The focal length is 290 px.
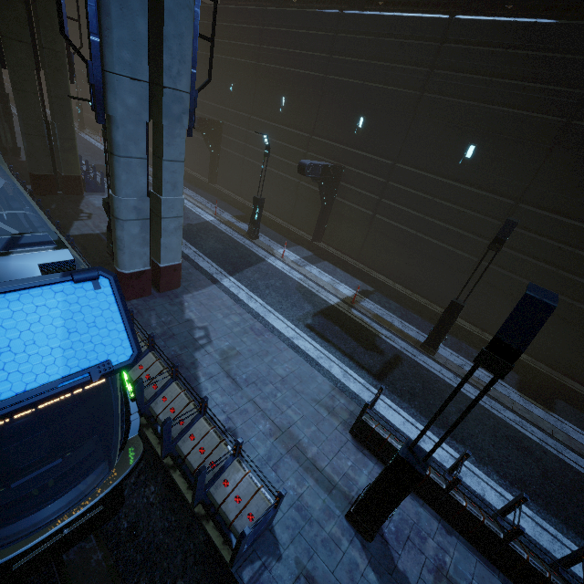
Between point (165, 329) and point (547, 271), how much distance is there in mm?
15492

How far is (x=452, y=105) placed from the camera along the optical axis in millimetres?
13266

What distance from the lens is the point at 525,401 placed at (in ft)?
35.7

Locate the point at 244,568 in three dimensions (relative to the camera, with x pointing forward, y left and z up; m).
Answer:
(5.12, 0.84, -4.86)

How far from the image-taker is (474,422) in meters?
9.38

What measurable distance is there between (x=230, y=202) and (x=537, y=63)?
59.8 feet

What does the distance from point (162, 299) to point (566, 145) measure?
16438 millimetres

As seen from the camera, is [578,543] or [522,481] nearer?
[578,543]

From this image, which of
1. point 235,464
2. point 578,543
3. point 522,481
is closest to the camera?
point 235,464

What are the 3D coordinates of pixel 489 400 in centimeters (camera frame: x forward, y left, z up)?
(1047, -708, -388)

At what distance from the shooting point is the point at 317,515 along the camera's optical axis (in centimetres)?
609

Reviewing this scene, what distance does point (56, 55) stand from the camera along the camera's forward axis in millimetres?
13133

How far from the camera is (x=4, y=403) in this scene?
9.51 feet

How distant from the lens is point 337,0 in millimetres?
15969

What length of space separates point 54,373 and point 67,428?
2699mm

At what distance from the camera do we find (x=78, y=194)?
16422 mm

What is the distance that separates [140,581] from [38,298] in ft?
18.6

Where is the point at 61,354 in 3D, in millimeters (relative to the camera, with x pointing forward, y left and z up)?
(3303, 2606, -707)

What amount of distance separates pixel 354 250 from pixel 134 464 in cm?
1633

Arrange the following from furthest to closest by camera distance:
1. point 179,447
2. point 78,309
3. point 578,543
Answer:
point 578,543, point 179,447, point 78,309

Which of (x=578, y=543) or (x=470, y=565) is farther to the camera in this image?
(x=578, y=543)

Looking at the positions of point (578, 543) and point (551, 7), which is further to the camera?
point (551, 7)

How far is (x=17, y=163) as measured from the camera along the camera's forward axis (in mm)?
18531
